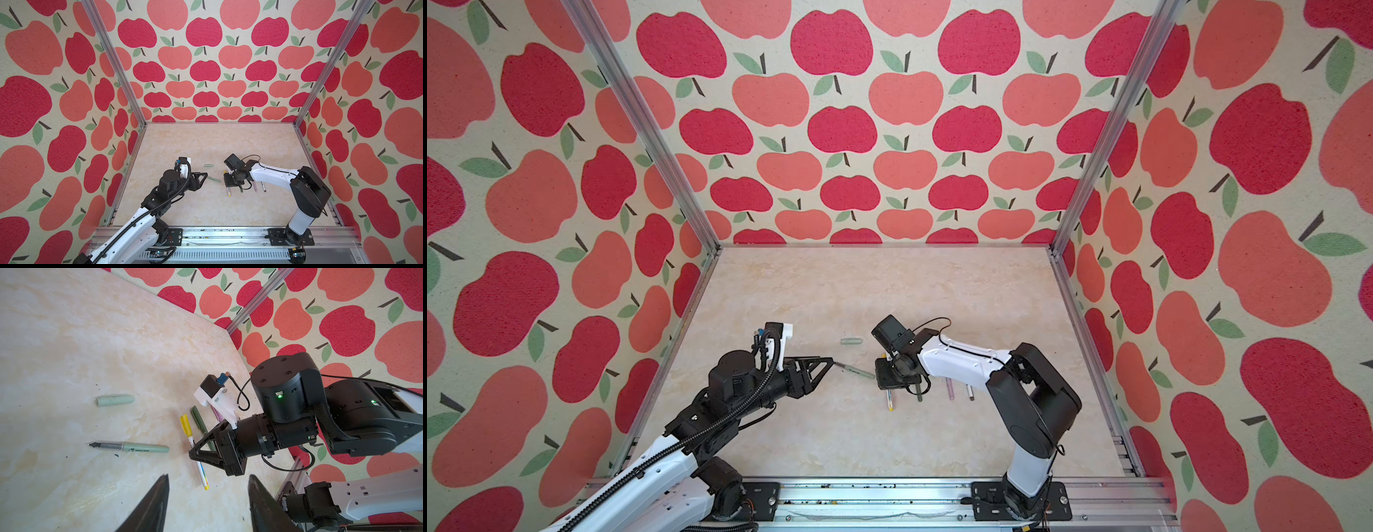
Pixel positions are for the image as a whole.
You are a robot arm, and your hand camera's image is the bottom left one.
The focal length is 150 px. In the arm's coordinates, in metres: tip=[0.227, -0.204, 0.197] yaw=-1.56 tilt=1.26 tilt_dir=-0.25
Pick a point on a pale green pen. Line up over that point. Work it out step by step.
Pale green pen: at (141, 448)
Spot straight below the gripper: (122, 508)
Gap right in the image ≈ 0.002 m
Gap up in the image ≈ 0.078 m
Image right, in the arm's axes = (cos(yaw), sin(yaw)) = (cos(-1.56), sin(-1.56)) = (0.011, -1.000)
Image up, in the arm's axes = (-sin(yaw), cos(yaw)) = (1.000, 0.011)
Move = gap right × image right + gap up × image up = 0.002 × (0.011, -1.000) + 0.078 × (1.000, 0.011) = (0.078, -0.001) m
Target = tip + move = (0.227, -0.204) + (0.078, -0.001) = (0.305, -0.205) m
Distance to move = √(0.078² + (-0.001)²) = 0.078 m
Lined up already (within 0.02 m)? 0.078 ≥ 0.02, so no
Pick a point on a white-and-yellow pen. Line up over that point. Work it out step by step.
White-and-yellow pen: at (200, 470)
Spot straight below the gripper: (122, 508)
Gap right in the image ≈ 0.120 m
Gap up in the image ≈ 0.062 m
Image right, in the arm's axes = (cos(yaw), sin(yaw)) = (cos(-1.56), sin(-1.56)) = (0.011, -1.000)
Image up, in the arm's axes = (-sin(yaw), cos(yaw)) = (1.000, 0.011)
Move = gap right × image right + gap up × image up = 0.120 × (0.011, -1.000) + 0.062 × (1.000, 0.011) = (0.063, -0.119) m
Target = tip + move = (0.227, -0.204) + (0.063, -0.119) = (0.290, -0.323) m
Distance to move = √(0.063² + (-0.119)²) = 0.135 m
Lined up already (within 0.02 m)? 0.135 ≥ 0.02, so no
